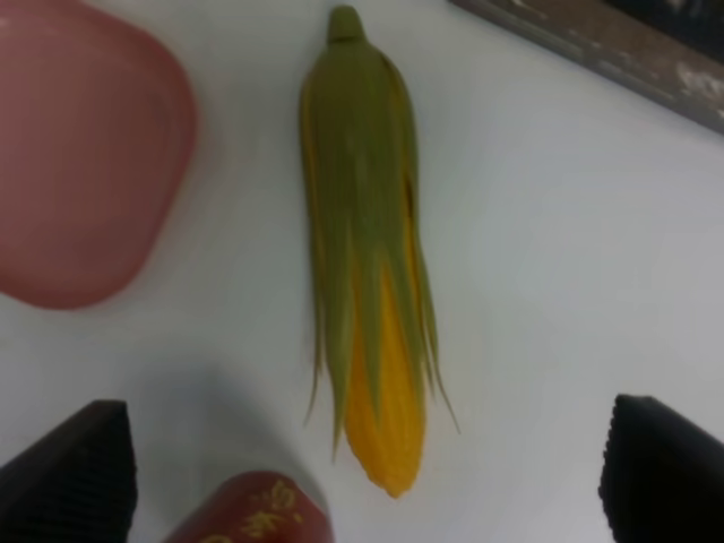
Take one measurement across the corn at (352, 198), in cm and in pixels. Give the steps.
True span: about 20.4 cm
Edge pixels: (328, 27), (394, 496)
Apparent span = sqrt((394 - 328)^2 + (496 - 27)^2) = 474 px
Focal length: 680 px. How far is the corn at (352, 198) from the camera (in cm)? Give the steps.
Distance = focal length * true span / apparent span = 680 * 20.4 / 474 = 29.3 cm
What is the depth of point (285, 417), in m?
0.308
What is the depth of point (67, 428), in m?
0.102
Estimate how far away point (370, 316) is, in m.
0.269
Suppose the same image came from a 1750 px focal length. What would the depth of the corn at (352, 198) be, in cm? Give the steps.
Distance = focal length * true span / apparent span = 1750 * 20.4 / 474 = 75.3 cm
